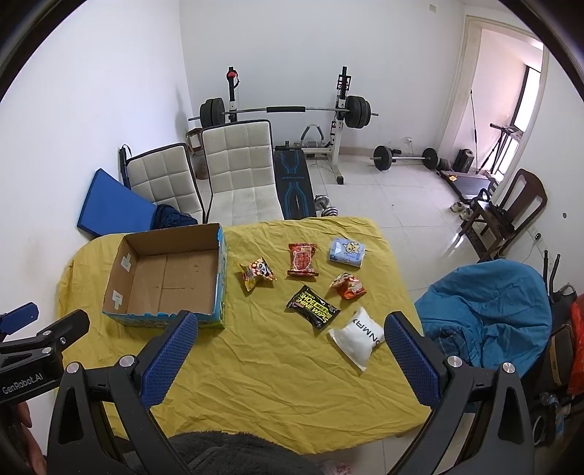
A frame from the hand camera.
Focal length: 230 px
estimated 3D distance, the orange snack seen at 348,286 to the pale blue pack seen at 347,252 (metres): 0.104
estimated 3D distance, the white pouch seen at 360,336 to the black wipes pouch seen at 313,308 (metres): 0.124
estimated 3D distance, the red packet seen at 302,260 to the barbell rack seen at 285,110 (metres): 1.512
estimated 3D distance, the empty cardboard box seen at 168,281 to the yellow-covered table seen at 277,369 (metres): 0.369
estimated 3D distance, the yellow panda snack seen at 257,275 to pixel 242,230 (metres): 0.197
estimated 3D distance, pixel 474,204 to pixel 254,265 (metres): 2.345
